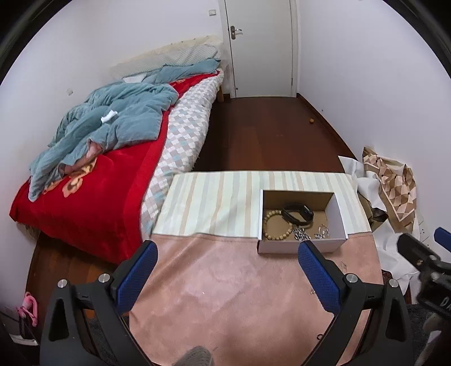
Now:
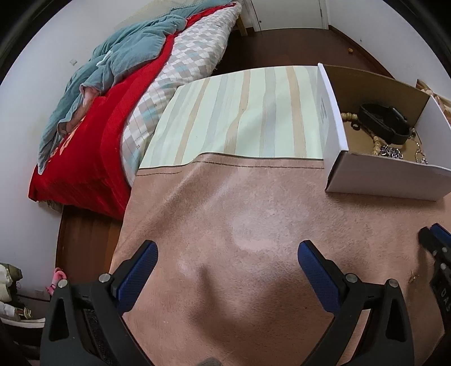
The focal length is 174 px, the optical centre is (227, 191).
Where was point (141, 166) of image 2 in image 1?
[154, 232]
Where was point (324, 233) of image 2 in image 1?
[256, 271]
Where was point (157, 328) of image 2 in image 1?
[172, 326]
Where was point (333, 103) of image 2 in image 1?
[260, 217]
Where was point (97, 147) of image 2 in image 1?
[120, 212]
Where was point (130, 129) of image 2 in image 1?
[146, 205]
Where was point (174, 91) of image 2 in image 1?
[172, 178]
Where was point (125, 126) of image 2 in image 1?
[142, 202]
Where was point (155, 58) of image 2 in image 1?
[156, 139]
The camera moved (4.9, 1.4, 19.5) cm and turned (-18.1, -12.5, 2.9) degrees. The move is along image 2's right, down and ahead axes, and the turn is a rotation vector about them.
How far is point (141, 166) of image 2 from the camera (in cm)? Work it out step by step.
Same point in image 1: (154, 232)
Lens distortion: too large to triangulate
Depth ≈ 24.8 cm
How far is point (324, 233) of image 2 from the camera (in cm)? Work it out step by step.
Same point in image 1: (256, 271)
Lens distortion: too large to triangulate
Depth ≈ 13.7 cm
